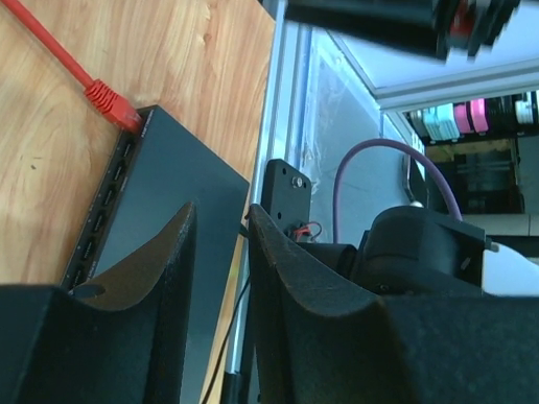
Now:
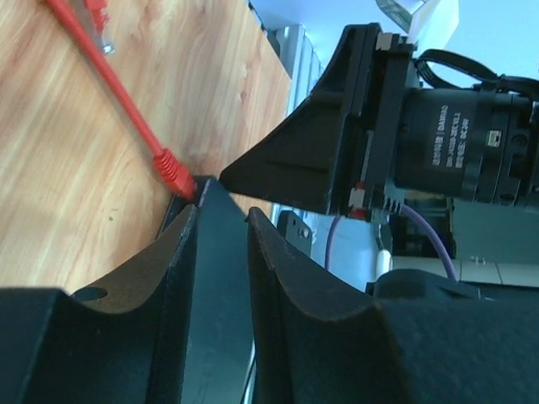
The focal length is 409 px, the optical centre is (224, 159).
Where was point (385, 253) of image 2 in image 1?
[418, 205]
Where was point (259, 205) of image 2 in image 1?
[238, 154]
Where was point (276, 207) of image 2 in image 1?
[261, 157]
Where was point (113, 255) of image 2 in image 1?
[40, 205]
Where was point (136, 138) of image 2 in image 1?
[60, 83]
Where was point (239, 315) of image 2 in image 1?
[202, 265]
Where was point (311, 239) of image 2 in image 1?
[311, 190]
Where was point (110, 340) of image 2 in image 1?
on the gripper
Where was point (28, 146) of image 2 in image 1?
out of view
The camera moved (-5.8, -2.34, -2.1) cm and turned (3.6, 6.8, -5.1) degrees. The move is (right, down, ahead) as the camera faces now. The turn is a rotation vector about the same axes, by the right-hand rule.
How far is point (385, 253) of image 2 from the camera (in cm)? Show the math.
Same point in image 1: (418, 205)
Lens distortion: small
With the camera's turn undone = (418, 205) rotated by (-3.6, -6.8, 5.1) degrees = (357, 243)
Disparity in x = 357 - 385 = -28 px
Pixels from centre = 357 - 224 = 133 px
Depth = (focal length * move right - pixels from centre * move ahead) / disparity = (409 * (-5.8) - 133 * (-2.1)) / (-28) = (-2372.2 - (-279.3)) / (-28) = -2092.9 / (-28) = 74.7 cm
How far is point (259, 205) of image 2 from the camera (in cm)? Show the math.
Same point in image 1: (238, 154)
Lens distortion: small
With the camera's turn undone = (238, 154) rotated by (-3.6, -6.8, 5.1) degrees = (189, 179)
Disparity in x = 189 - 259 = -70 px
Pixels from centre = 189 - 224 = -35 px
Depth = (focal length * move right - pixels from centre * move ahead) / disparity = (409 * (-5.8) - (-35) * (-2.1)) / (-70) = (-2372.2 - 73.5) / (-70) = -2445.7 / (-70) = 34.9 cm
